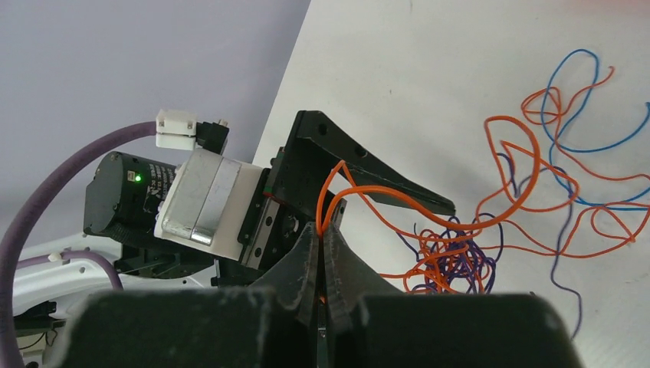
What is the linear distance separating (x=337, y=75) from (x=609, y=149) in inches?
14.90

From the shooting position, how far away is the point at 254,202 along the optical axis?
20.0cm

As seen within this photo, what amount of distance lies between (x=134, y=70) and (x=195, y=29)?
12.9 cm

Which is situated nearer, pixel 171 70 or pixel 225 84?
pixel 171 70

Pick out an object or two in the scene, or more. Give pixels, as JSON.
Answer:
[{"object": "orange cable", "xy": [536, 165]}, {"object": "knot", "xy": [452, 257]}]

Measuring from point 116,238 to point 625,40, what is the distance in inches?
16.68

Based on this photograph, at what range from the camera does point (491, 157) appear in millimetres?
344

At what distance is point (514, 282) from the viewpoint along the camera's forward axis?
12.42 inches

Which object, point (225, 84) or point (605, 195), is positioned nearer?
point (605, 195)

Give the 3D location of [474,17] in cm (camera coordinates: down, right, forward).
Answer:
(-19.3, 17.0, 37.4)

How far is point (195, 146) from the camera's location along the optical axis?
0.575 ft

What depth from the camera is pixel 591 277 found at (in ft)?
0.894

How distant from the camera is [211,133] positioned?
0.173 m

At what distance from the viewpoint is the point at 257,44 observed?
2.143 ft

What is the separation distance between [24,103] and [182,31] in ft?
0.884

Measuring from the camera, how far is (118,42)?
0.538 m

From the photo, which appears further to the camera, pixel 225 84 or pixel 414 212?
pixel 225 84

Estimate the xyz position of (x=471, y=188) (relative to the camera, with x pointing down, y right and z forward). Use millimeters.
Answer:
(2, 157, 357)
